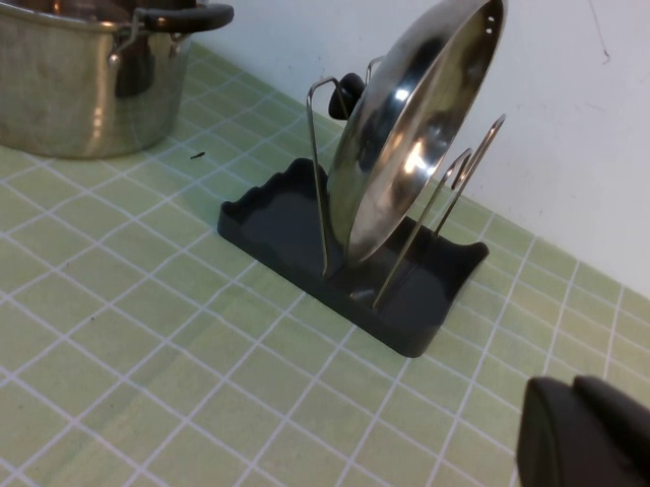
Prompt: Is the spot at pixel (34, 218) less than 65 centimetres out from the lens?
Response: Yes.

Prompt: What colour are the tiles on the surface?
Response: Light green.

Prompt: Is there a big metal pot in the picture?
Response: Yes, part of a big metal pot is visible at the upper left.

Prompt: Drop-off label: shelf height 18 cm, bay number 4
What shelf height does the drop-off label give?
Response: 18 cm.

Prompt: What distance is the spot at pixel (494, 341) from the camera at? Use a full sentence.
Response: The spot at pixel (494, 341) is at a depth of 49.8 centimetres.

Prompt: Out of the rack seen at (345, 264) and the spot at pixel (65, 375), which one is the farther away? Use a full sentence.
Response: Of the rack seen at (345, 264) and the spot at pixel (65, 375), the one farther from the camera is the rack seen at (345, 264).

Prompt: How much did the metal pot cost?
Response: The photo can't tell us what the pot cost.

